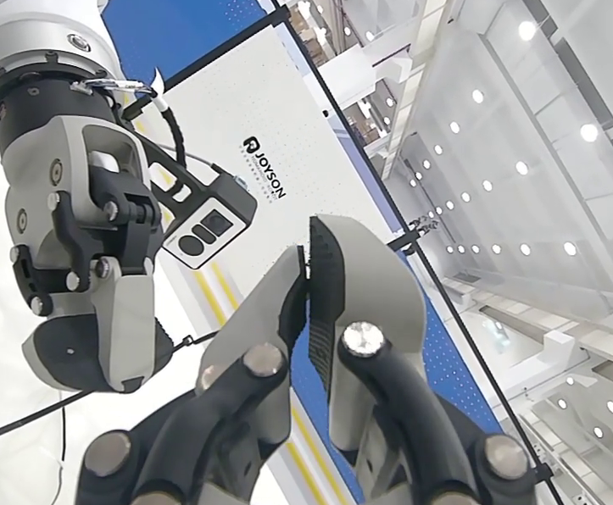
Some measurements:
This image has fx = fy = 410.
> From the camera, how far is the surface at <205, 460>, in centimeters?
7.6 cm.
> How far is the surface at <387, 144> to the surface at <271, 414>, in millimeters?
7398 mm.
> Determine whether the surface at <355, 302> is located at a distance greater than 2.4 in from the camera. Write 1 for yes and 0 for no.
1
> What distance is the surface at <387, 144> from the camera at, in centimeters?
711.6 cm.
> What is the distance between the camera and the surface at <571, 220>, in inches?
203.2 in.
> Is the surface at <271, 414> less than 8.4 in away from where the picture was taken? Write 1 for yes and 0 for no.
1
